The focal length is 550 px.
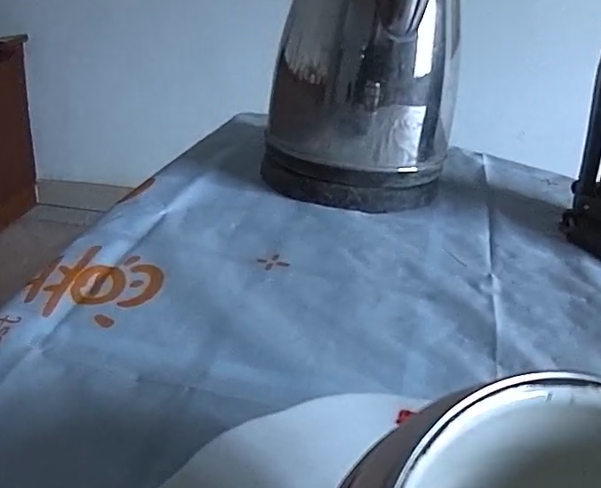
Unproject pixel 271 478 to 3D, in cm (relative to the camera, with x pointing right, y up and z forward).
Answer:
(-1.0, -7.6, 16.5)

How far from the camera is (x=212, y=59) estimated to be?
5.979 feet

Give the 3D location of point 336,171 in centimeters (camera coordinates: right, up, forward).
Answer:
(2.7, 5.9, 43.1)

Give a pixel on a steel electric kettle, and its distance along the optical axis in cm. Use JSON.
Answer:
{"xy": [364, 70], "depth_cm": 40.7}

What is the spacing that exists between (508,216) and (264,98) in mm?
1485

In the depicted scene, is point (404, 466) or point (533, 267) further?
point (533, 267)

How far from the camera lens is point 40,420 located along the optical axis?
0.225 m

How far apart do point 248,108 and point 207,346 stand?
1.687 m

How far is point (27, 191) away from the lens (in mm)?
2207

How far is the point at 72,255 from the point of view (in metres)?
0.349

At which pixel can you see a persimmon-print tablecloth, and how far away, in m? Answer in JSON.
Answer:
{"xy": [333, 328], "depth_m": 0.299}

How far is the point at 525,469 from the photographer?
11.2 cm

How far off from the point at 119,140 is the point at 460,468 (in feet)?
7.076

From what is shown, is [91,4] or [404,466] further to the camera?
[91,4]

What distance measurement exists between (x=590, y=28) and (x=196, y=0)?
4.074ft

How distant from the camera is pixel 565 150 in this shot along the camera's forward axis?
159.4 cm

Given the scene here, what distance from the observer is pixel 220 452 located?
0.165 meters

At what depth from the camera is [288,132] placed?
444mm
